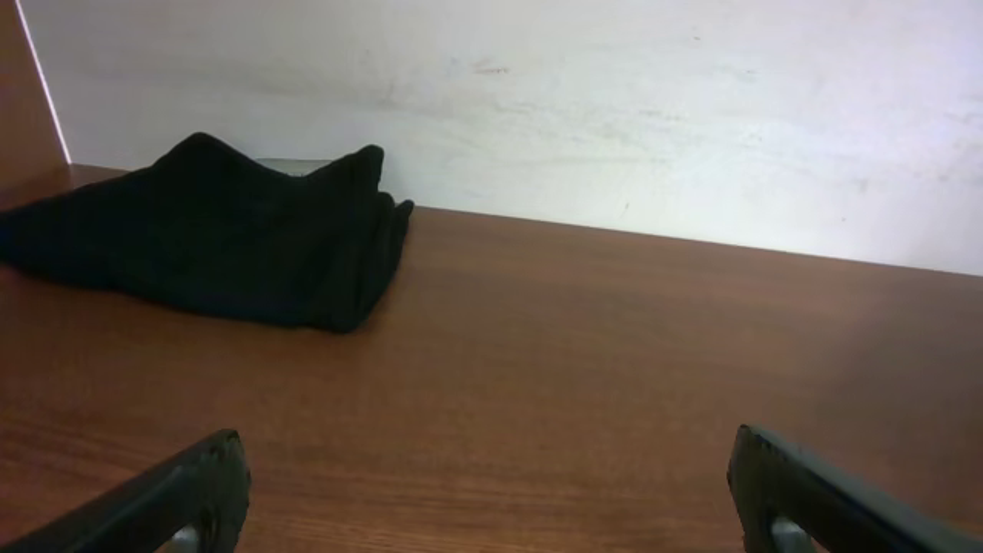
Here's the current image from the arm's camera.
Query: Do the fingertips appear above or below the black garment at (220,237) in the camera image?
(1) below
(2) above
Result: 1
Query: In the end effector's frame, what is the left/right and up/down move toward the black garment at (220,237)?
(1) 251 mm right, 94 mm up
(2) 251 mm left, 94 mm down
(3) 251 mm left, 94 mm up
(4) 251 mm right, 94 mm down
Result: 2
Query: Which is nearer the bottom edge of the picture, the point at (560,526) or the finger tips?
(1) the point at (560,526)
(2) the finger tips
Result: 1
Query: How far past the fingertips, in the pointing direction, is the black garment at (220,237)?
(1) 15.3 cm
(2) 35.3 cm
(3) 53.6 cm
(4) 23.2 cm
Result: 2
